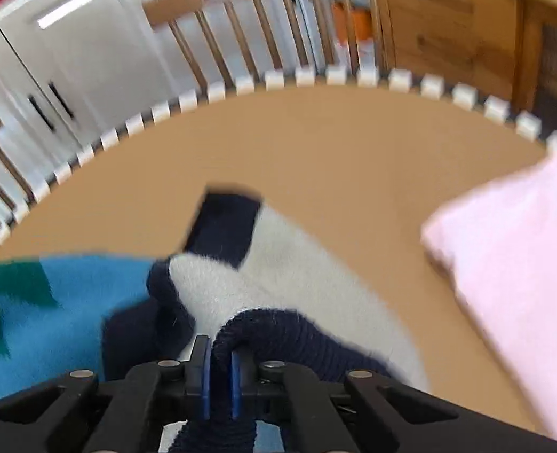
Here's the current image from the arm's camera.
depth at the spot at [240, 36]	76.5 centimeters
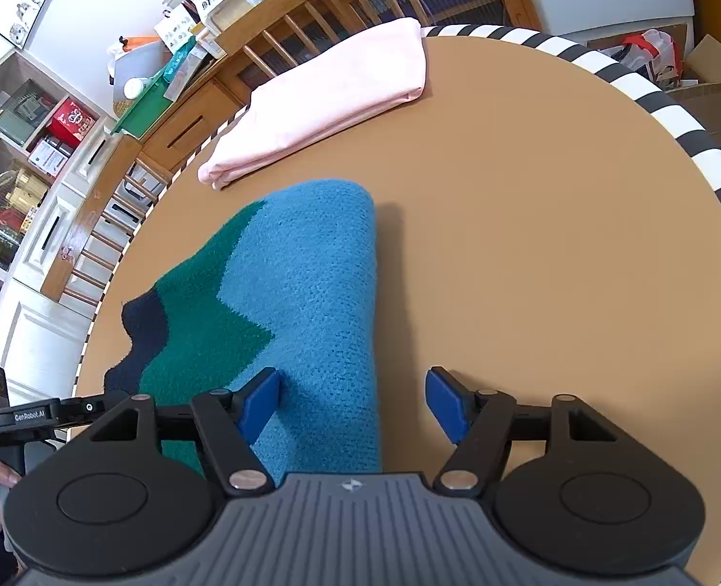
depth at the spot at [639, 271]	12.7 centimeters
